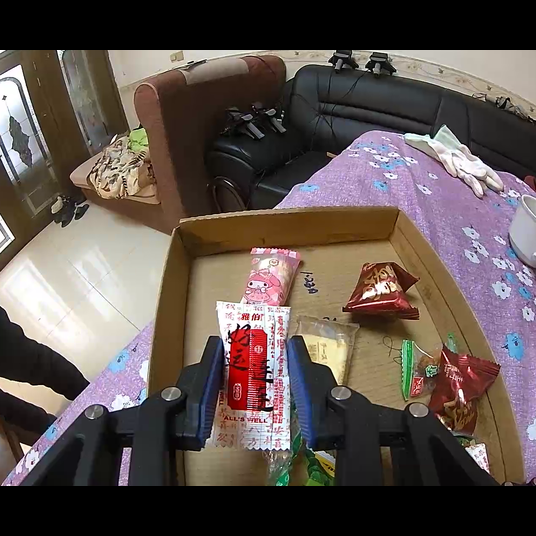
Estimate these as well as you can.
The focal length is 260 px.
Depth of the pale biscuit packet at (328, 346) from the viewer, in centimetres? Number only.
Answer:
15.6
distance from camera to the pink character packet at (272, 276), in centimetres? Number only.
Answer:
18.7
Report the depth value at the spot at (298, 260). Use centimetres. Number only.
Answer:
21.3
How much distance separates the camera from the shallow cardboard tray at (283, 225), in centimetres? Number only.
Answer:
22.2
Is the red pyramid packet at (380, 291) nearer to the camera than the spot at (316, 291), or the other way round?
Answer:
red pyramid packet at (380, 291)
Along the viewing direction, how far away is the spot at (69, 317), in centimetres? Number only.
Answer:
121.4
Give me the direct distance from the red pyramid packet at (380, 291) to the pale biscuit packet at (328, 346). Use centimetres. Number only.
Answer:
5.4
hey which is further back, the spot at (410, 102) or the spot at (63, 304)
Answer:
spot at (63, 304)
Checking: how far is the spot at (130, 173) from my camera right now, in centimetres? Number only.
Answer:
130.8
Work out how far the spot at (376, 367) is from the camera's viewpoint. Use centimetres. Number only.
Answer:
15.5
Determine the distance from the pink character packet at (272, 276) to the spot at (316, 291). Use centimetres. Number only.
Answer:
4.0
